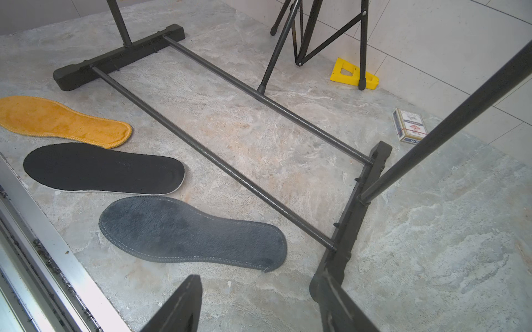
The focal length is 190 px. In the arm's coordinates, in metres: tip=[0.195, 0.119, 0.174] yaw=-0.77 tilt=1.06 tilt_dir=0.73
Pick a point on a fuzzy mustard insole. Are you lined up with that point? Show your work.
Fuzzy mustard insole: pixel (95, 130)
Going straight down, the gripper lands at: (240, 298)
Gap right in the picture ~ -0.271 m
Gap up in the picture ~ 0.229 m
Picture right, in the arm's axes = (cos(yaw), sin(yaw)) = (cos(-0.77), sin(-0.77)) = (0.718, -0.696)
Picture up, in the arm's axes = (-sin(yaw), cos(yaw)) = (0.696, 0.718)
Move = gap right * picture right + gap up * picture up = -0.271 * (0.718, -0.696) + 0.229 * (0.696, 0.718) = (-0.035, 0.353) m
Target = tip + move = (0.195, 0.119) + (-0.035, 0.353) = (0.160, 0.472) m
Distance to move = sqrt((-0.035)**2 + 0.353**2) = 0.355 m
Lined up (within 0.02 m)? 0.355 >= 0.02, so no
